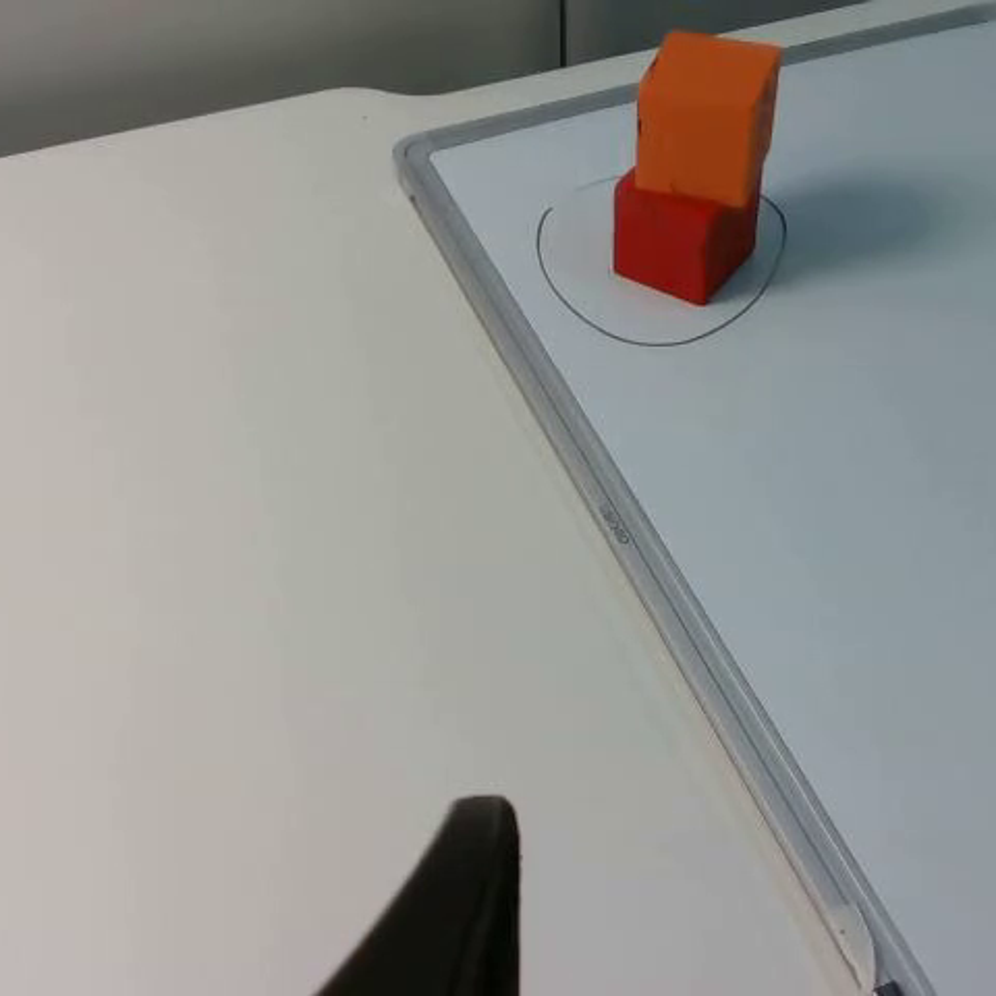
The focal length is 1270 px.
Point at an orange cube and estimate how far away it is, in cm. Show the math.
Location: (708, 88)
Edge pixels: (638, 108), (771, 129)
Span in the image = √((771 - 638)² + (129 - 108)²) = 135 px
True span ≈ 5.8 cm
Depth = focal length × true span / span in the image = 1270 × 5.8 / 135 = 54.6 cm
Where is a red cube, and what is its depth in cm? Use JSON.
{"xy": [681, 243], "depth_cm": 57.2}
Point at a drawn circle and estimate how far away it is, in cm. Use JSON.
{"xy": [575, 233], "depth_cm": 63.4}
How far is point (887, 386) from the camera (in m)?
0.557
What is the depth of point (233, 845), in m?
0.424
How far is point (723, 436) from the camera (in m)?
0.539
